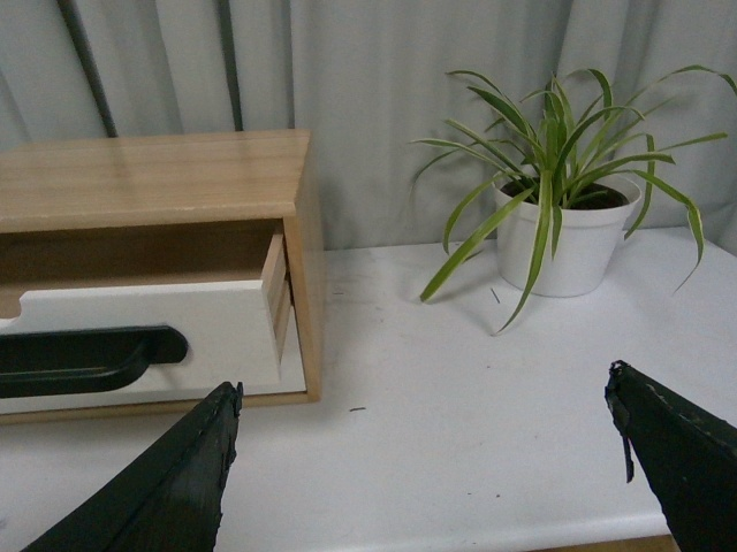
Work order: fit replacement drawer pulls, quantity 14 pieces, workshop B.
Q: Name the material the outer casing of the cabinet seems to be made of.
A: Light-coloured wood
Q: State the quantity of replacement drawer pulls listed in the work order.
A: The work order lists 14 pieces.
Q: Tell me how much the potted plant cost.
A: I can't tell what the plant cost from a photo.
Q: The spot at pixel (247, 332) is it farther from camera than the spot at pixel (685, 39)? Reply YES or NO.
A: NO
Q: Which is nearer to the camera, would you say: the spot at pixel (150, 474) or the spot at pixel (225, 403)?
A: the spot at pixel (150, 474)
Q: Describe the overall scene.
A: A wooden cabinet with a partly open, white-fronted drawer stands on the left of a white tabletop, and a leafy green plant in a white pot sits at the right. Pale grey curtains hang behind them, and two dark gripper fingers reach in from the bottom corners.
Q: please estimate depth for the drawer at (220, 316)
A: 27.6 cm
